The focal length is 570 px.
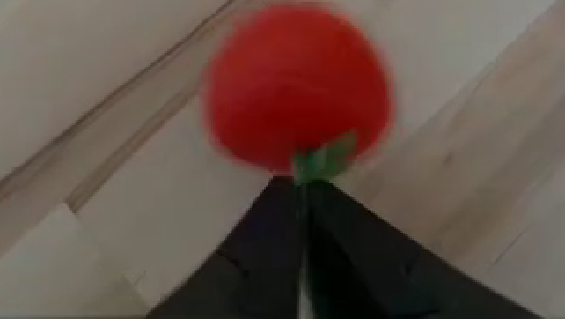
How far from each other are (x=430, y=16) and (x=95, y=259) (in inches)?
4.09

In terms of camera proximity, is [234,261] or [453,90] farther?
[453,90]

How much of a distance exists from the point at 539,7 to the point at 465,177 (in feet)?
0.151

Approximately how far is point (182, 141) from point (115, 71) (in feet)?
0.085

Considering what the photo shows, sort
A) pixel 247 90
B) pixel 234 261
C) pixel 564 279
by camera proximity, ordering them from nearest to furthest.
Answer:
pixel 234 261 → pixel 247 90 → pixel 564 279

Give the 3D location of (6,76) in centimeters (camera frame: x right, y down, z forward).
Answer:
(-7.4, -2.2, 14.7)

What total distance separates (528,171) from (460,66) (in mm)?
30

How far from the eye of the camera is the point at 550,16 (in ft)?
0.464

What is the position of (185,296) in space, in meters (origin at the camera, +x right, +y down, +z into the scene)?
(-0.011, 0.015, 0.064)

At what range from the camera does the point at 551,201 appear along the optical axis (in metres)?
0.139

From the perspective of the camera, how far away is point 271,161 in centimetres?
12.4

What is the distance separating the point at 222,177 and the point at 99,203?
3.2 centimetres

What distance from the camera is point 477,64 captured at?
0.142 meters

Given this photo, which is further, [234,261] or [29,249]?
[29,249]

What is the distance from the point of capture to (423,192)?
5.54 inches

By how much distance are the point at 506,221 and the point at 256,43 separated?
0.239ft

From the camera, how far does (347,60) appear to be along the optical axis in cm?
12.0

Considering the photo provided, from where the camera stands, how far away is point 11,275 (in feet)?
0.473

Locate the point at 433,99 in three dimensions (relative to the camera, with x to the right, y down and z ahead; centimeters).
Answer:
(3.7, -1.5, 14.2)

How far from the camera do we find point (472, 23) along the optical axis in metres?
0.142

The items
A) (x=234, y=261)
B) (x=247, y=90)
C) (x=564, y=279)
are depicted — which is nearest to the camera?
(x=234, y=261)

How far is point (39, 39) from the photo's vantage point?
0.482ft

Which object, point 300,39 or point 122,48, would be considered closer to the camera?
point 300,39
